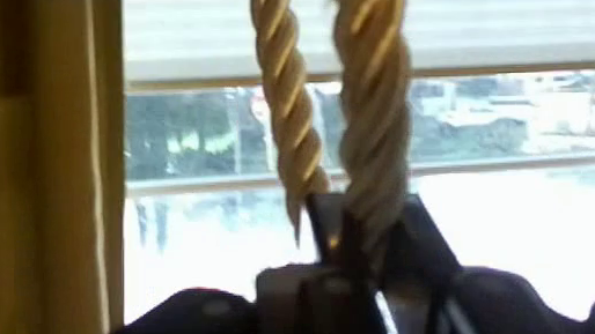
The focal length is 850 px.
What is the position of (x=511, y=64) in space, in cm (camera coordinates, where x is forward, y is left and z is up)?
(125.1, -30.1, 14.8)

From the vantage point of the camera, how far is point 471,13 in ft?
3.990

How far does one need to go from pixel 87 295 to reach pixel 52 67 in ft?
0.844

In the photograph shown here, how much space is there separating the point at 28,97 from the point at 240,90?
13.55 inches

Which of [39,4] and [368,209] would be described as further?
[39,4]

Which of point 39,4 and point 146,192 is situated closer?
point 39,4

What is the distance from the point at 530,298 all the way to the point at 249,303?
41 mm

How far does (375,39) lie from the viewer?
0.137m

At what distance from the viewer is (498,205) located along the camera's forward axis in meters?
1.405

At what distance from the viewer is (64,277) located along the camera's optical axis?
932mm

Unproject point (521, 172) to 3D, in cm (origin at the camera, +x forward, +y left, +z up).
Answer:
(139.8, -35.2, -0.9)

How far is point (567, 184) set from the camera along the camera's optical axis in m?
1.431

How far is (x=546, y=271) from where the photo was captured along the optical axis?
4.786ft

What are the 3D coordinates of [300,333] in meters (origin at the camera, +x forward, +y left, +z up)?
(0.122, 0.000, -0.024)

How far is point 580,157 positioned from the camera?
1.389 meters

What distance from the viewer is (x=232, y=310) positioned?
0.118 meters

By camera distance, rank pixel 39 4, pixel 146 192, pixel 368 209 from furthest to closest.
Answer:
pixel 146 192, pixel 39 4, pixel 368 209

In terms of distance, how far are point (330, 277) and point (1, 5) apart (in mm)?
849

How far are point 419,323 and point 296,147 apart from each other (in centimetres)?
4.3

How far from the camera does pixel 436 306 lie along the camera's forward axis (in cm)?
13.1

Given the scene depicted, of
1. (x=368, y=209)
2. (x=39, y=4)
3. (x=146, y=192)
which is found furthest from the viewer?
(x=146, y=192)

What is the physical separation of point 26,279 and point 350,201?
859 mm

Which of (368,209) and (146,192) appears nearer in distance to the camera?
(368,209)
